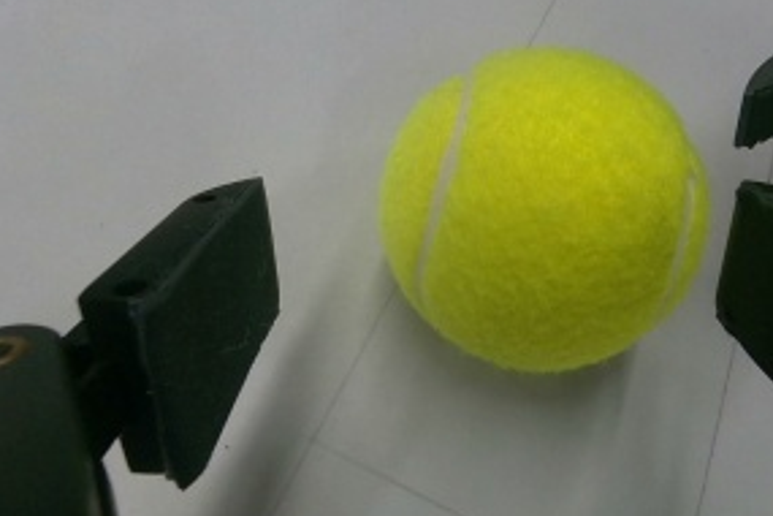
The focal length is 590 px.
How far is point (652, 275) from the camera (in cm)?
10.4
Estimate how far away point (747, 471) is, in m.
0.16
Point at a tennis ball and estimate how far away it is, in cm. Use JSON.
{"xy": [546, 188], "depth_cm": 9.6}
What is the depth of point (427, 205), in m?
0.10
